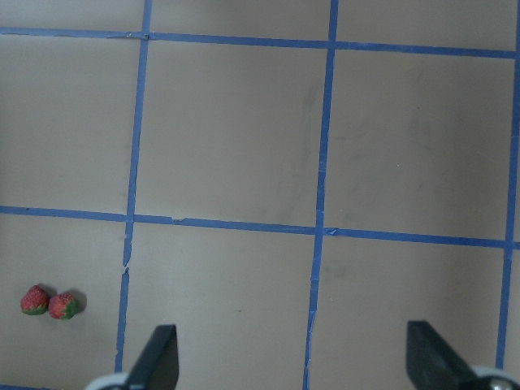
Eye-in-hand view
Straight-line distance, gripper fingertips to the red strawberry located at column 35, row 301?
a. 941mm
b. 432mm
b. 432mm
